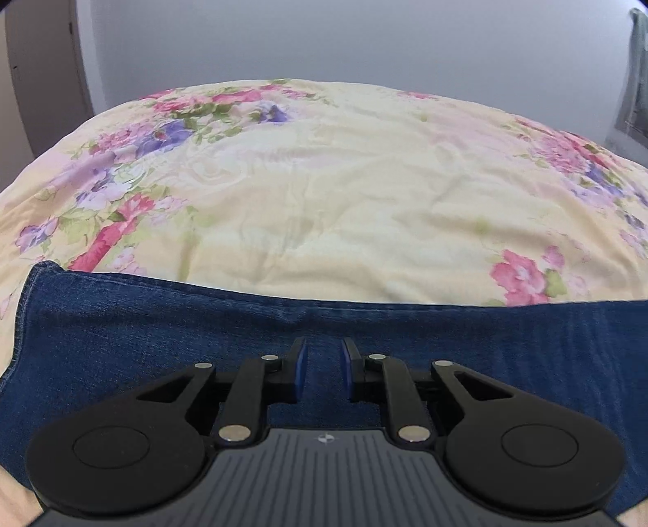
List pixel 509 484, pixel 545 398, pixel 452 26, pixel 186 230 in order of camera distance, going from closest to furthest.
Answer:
pixel 509 484 → pixel 545 398 → pixel 186 230 → pixel 452 26

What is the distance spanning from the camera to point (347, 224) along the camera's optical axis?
0.259 m

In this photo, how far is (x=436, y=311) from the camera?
0.661ft

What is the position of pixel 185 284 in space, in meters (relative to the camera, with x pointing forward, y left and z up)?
(0.198, 0.097, -0.014)

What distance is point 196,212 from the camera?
0.249m

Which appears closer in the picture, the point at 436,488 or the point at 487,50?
the point at 436,488

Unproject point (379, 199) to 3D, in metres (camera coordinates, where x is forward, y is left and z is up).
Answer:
(0.287, -0.053, 0.061)

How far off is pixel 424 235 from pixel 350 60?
5.009ft

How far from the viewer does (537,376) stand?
0.163 metres

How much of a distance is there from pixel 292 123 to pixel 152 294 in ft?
1.079

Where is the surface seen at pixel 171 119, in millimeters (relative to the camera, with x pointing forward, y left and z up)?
(446, 268, 253)

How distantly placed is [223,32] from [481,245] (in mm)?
1866

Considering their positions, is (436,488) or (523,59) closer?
(436,488)

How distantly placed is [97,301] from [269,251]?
14.1 cm

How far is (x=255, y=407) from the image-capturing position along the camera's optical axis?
6.9cm

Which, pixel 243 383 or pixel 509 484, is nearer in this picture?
pixel 509 484

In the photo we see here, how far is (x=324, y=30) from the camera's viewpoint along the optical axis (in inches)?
49.88

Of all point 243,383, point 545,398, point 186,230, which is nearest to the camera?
point 243,383

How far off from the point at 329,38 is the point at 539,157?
1.365 m

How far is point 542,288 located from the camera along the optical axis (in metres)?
0.221

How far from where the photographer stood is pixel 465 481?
0.042 meters

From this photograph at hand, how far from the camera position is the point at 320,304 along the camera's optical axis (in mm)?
202

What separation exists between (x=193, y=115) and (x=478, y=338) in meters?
0.528
